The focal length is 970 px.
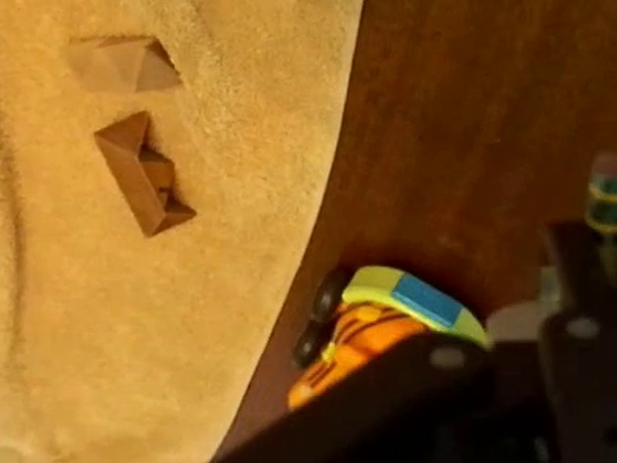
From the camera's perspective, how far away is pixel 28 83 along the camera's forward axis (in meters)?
0.506

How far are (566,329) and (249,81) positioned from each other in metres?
0.328

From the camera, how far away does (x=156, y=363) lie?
62.2 centimetres

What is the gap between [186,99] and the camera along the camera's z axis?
1.478 ft

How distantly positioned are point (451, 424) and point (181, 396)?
53.2 centimetres

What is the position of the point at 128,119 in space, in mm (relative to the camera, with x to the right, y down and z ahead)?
(-86, -55, 484)

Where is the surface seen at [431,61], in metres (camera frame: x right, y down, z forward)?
(0.051, -0.071, 0.397)

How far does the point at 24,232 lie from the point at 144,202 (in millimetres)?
126

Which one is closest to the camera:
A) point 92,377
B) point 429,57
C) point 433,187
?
point 429,57

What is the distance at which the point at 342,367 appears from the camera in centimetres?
44.9

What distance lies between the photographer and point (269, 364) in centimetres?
57.8

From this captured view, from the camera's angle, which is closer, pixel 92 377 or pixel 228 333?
pixel 228 333

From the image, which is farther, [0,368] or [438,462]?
[0,368]

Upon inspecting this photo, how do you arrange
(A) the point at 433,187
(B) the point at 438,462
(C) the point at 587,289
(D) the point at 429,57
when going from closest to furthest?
(B) the point at 438,462 → (C) the point at 587,289 → (D) the point at 429,57 → (A) the point at 433,187

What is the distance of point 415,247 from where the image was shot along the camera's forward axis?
0.468 meters

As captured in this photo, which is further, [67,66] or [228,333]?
[228,333]

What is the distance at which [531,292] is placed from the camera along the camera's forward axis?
1.474 feet

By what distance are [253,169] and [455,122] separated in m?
0.105

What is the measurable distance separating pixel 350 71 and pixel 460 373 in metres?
0.316

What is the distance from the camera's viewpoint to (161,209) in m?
0.494

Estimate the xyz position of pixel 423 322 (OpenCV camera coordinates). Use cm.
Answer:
(5.4, 4.2, 44.7)

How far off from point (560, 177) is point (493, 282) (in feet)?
0.249

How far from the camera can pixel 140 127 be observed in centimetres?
48.2
